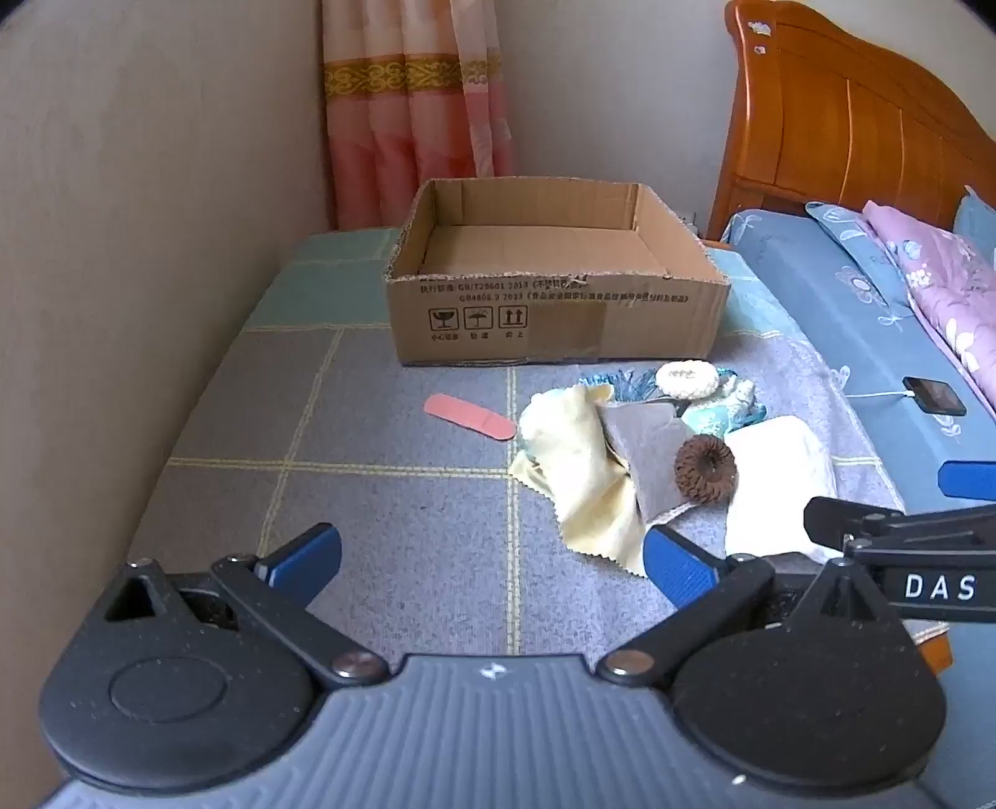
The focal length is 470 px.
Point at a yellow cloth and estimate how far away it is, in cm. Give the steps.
Position in the image: (589, 487)
Endpoints: (551, 391), (592, 554)
Size in the image = √((592 − 551)² + (554 − 391)²) = 168 px
Actual size ≈ 9.2 cm
Distance = focal length × actual size / size in the image = 470 × 9.2 / 168 = 25.7 cm
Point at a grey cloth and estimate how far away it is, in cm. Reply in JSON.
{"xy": [645, 434], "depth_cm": 26.7}
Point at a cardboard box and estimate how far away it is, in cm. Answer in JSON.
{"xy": [658, 296], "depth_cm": 30.8}
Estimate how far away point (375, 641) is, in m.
0.209
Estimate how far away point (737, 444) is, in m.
0.268
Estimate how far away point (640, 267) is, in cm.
44.4
